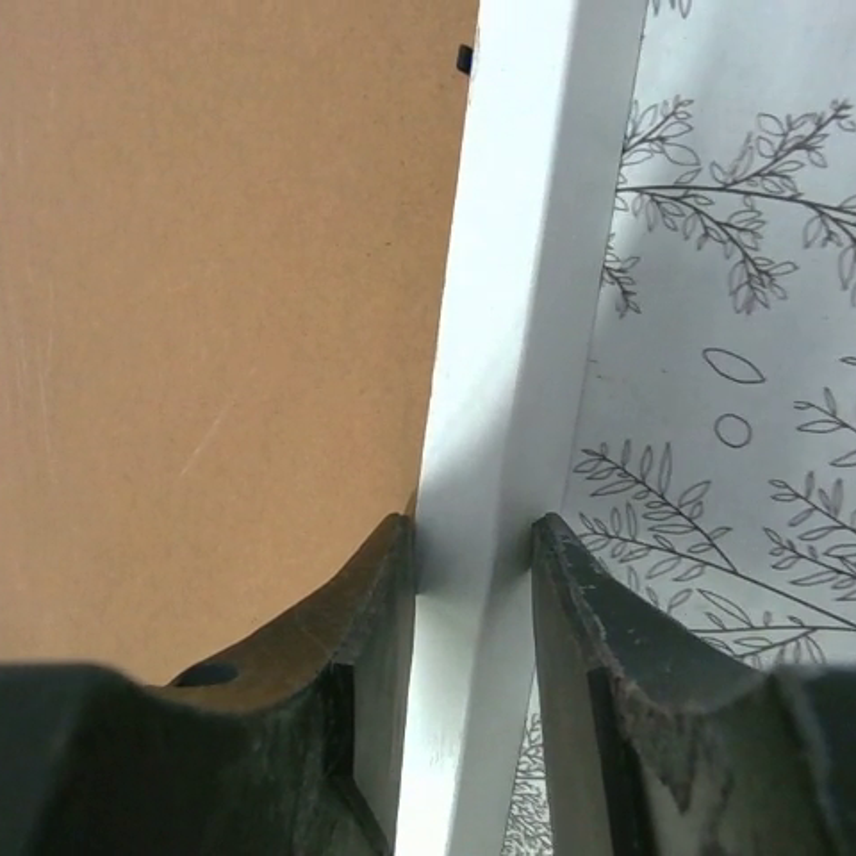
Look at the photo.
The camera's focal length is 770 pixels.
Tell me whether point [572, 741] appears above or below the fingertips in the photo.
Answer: Point [572, 741] appears below the fingertips in the photo.
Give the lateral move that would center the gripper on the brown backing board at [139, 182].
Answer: Close to 3.5 inches to the left.
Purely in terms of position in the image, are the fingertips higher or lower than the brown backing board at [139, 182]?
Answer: In the image, the fingertips appear lower than the brown backing board at [139, 182].
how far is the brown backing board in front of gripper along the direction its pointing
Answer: 3.9 inches more.
